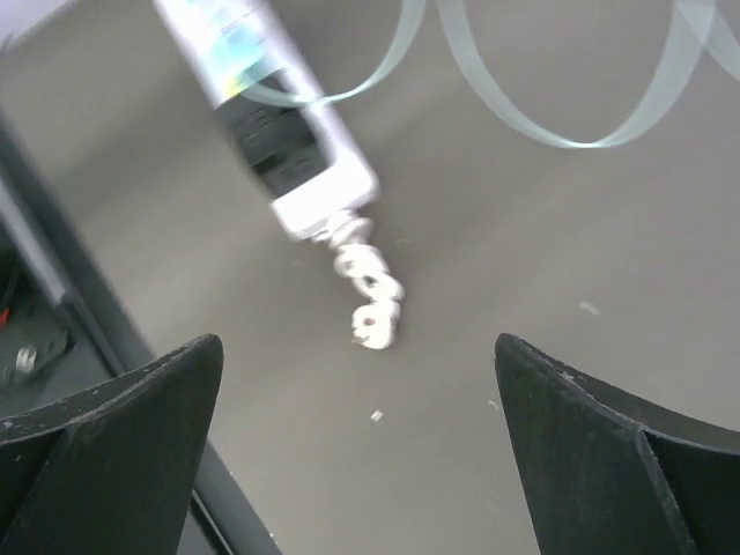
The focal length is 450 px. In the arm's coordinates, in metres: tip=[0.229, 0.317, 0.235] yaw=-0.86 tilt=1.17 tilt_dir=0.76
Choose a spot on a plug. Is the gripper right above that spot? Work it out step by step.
Plug: pixel (374, 325)
Going straight down, the gripper lands at: (389, 387)
Offset right in the image ≈ -0.012 m
Offset up in the image ≈ 0.047 m
Image right, in the arm's axes = (cos(yaw), sin(yaw)) = (cos(-0.86), sin(-0.86)) = (0.652, -0.758)
Image up, in the arm's axes = (-sin(yaw), cos(yaw)) = (0.758, 0.652)
Move = offset right × image right + offset up × image up = -0.012 × (0.652, -0.758) + 0.047 × (0.758, 0.652) = (0.028, 0.040) m
New position = tip + move = (0.229, 0.317) + (0.028, 0.040) = (0.257, 0.357) m
Distance to move = √(0.028² + 0.040²) = 0.049 m
Lined up (within 0.02 m)? 0.049 ≥ 0.02, so no
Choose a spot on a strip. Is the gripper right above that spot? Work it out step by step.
Strip: pixel (220, 35)
Going straight down, the gripper lands at: (389, 387)
Offset right in the image ≈ -0.155 m
Offset up in the image ≈ 0.318 m
Image right, in the arm's axes = (cos(yaw), sin(yaw)) = (cos(-0.86), sin(-0.86)) = (0.652, -0.758)
Image up, in the arm's axes = (-sin(yaw), cos(yaw)) = (0.758, 0.652)
Move = offset right × image right + offset up × image up = -0.155 × (0.652, -0.758) + 0.318 × (0.758, 0.652) = (0.140, 0.325) m
New position = tip + move = (0.229, 0.317) + (0.140, 0.325) = (0.369, 0.642) m
Distance to move = √(0.140² + 0.325²) = 0.354 m
Lined up (within 0.02 m)? 0.354 ≥ 0.02, so no
